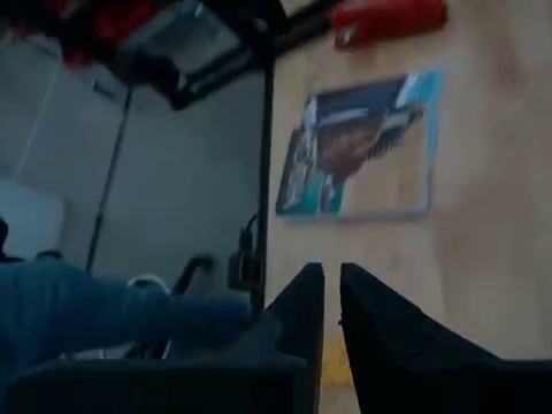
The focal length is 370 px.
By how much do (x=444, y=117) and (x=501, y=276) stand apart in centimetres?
21.1

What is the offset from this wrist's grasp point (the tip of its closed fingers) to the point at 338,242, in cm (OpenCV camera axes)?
(6.7, 2.7, 38.3)

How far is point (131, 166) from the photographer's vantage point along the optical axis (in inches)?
90.12

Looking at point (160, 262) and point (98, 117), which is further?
point (98, 117)

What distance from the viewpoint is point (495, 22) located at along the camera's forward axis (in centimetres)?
47.1

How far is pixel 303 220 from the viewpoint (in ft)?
1.774

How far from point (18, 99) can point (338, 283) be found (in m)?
4.172

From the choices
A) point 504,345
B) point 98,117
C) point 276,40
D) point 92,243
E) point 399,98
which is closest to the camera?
point 504,345

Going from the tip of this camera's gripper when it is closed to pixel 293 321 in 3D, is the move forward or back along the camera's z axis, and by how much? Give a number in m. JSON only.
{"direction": "back", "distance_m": 0.042}

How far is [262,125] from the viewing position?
2.229ft

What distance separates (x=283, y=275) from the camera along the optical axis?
20.67 inches

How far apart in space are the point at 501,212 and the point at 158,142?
6.819ft

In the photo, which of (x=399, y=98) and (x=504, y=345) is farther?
(x=399, y=98)

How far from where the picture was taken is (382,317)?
0.222 ft

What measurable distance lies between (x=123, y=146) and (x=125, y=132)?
0.378 feet

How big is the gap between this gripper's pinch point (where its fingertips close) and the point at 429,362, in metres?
0.058

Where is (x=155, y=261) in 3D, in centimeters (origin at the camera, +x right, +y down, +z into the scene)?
(-57.8, 26.4, 183.5)

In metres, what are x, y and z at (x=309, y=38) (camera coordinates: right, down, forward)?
(0.063, -0.312, 0.689)

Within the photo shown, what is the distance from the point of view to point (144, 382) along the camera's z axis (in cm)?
3.5

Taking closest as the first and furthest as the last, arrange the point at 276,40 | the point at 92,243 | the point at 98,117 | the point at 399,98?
the point at 399,98, the point at 276,40, the point at 92,243, the point at 98,117

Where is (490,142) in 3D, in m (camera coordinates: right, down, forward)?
(0.248, -0.075, 0.418)

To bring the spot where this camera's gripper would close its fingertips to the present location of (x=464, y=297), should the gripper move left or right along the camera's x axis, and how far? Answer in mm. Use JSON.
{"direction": "right", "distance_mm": 179}

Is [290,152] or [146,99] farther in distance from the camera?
[146,99]

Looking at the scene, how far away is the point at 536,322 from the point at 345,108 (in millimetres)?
378

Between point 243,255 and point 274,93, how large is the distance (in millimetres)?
328

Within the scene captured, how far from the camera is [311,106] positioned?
619 mm

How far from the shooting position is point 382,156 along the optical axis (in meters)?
0.499
